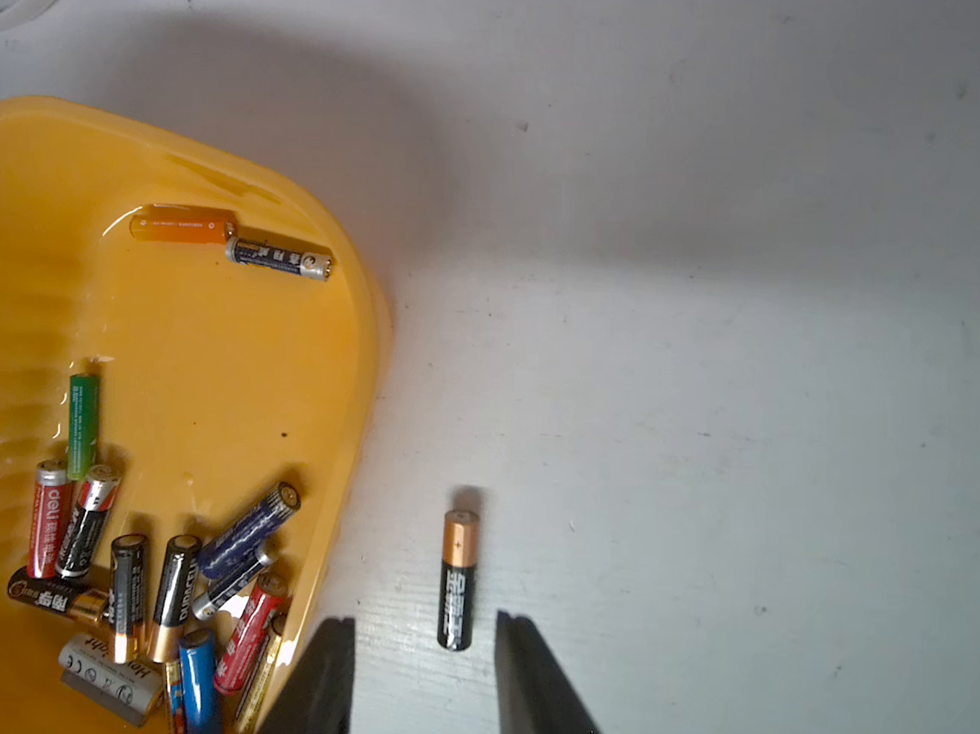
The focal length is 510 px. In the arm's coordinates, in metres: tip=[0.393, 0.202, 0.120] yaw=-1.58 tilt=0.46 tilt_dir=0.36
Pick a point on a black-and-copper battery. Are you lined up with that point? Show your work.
Black-and-copper battery: at (460, 520)
Spot straight below the gripper: (468, 484)
Gap right in the picture: about -0.002 m
Gap up in the picture: about -0.010 m
Picture right, in the arm's axes = (cos(yaw), sin(yaw)) = (cos(-1.58), sin(-1.58)) = (-0.009, -1.000)
Picture up, in the arm's axes = (-sin(yaw), cos(yaw)) = (1.000, -0.009)
Move = gap right * picture right + gap up * picture up = -0.002 * (-0.009, -1.000) + (-0.010) * (1.000, -0.009) = (-0.010, 0.002) m
Goal = tip + move = (0.393, 0.202) + (-0.010, 0.002) = (0.383, 0.204) m
Length of the move = sqrt((-0.010)^2 + 0.002^2) = 0.010 m
Lined up (within 0.02 m)? 0.010 < 0.02, so yes
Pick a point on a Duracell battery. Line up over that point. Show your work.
Duracell battery: at (130, 545)
Spot straight below the gripper: (468, 484)
Gap right in the picture: about -0.144 m
Gap up in the picture: about -0.029 m
Picture right, in the arm's axes = (cos(yaw), sin(yaw)) = (cos(-1.58), sin(-1.58)) = (-0.009, -1.000)
Picture up, in the arm's axes = (-sin(yaw), cos(yaw)) = (1.000, -0.009)
Move = gap right * picture right + gap up * picture up = -0.144 * (-0.009, -1.000) + (-0.029) * (1.000, -0.009) = (-0.028, 0.144) m
Goal = tip + move = (0.393, 0.202) + (-0.028, 0.144) = (0.365, 0.346) m
Length of the move = sqrt((-0.028)^2 + 0.144^2) = 0.147 m
Lined up before the move (within 0.02 m)? 0.147 >= 0.02, so no
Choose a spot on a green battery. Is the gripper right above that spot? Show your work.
Green battery: at (85, 383)
Spot straight below the gripper: (468, 484)
Gap right in the picture: about -0.165 m
Gap up in the picture: about 0.035 m
Picture right, in the arm's axes = (cos(yaw), sin(yaw)) = (cos(-1.58), sin(-1.58)) = (-0.009, -1.000)
Picture up, in the arm's axes = (-sin(yaw), cos(yaw)) = (1.000, -0.009)
Move = gap right * picture right + gap up * picture up = -0.165 * (-0.009, -1.000) + 0.035 * (1.000, -0.009) = (0.036, 0.165) m
Goal = tip + move = (0.393, 0.202) + (0.036, 0.165) = (0.429, 0.367) m
Length of the move = sqrt(0.036^2 + 0.165^2) = 0.169 m
Lined up (within 0.02 m)? 0.169 >= 0.02, so no
